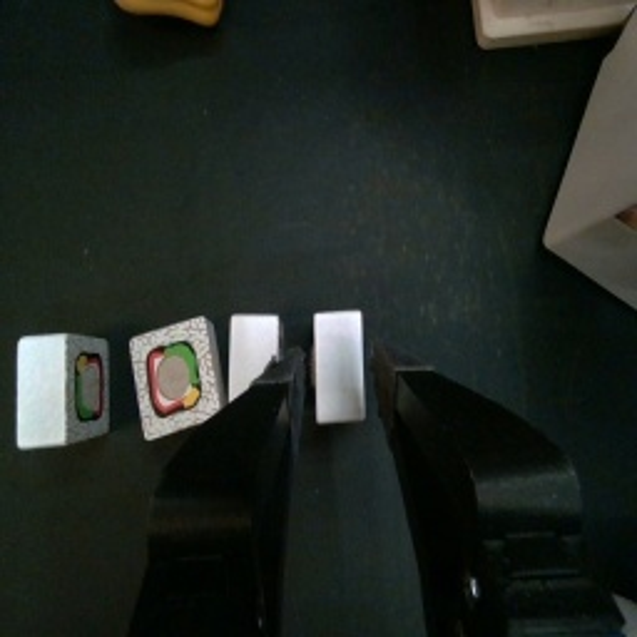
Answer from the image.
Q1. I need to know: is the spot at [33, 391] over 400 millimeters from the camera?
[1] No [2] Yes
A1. [1]

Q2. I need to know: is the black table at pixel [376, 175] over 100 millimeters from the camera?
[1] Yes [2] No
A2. [1]

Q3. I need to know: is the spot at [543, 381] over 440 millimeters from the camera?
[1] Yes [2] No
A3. [2]

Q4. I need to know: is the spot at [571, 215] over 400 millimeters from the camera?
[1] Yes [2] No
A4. [2]

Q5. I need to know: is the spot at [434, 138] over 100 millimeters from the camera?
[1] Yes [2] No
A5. [1]

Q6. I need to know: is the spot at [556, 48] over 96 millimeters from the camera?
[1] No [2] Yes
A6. [2]

